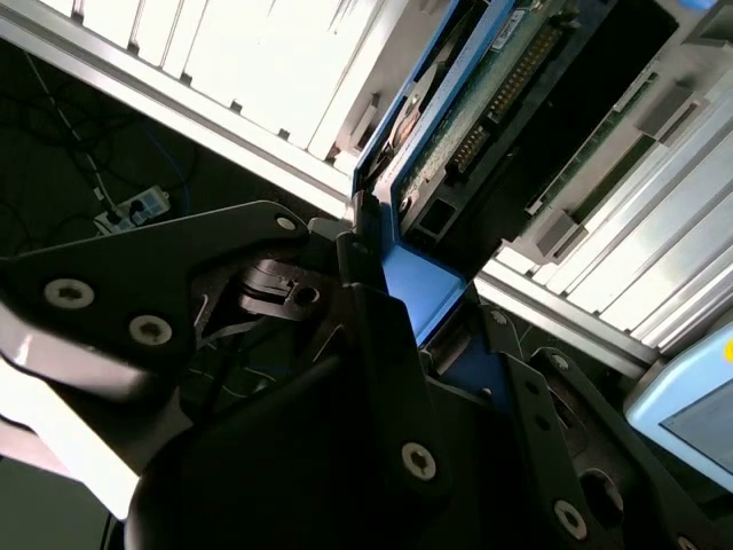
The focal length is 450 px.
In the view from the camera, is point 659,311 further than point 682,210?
Yes

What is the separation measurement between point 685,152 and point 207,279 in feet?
1.26

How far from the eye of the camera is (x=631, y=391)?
451 mm

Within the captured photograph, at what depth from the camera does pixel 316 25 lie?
0.31 meters

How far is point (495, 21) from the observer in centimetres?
13.4

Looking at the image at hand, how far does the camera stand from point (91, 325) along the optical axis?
64 mm

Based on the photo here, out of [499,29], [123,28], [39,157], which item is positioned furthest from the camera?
[39,157]

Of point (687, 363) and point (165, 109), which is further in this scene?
point (687, 363)

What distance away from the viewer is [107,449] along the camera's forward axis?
2.42 inches

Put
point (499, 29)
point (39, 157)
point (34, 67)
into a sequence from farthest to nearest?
point (39, 157)
point (34, 67)
point (499, 29)

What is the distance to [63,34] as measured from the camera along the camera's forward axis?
31.6 centimetres

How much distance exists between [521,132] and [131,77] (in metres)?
0.32

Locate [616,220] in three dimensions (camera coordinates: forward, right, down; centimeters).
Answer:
(37.2, 20.8, -4.3)

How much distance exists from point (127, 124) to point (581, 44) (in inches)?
51.70

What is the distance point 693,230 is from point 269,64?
0.36 m

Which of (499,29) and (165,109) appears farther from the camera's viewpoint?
(165,109)

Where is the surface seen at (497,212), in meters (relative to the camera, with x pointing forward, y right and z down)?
(0.120, 0.035, -0.016)

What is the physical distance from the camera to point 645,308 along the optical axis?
414mm

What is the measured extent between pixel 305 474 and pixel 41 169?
1.50m

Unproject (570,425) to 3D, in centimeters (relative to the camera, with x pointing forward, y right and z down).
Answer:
(10.9, 5.0, 3.7)

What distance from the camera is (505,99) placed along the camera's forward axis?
11.4 cm

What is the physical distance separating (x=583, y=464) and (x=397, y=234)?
74 mm

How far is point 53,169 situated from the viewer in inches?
48.68
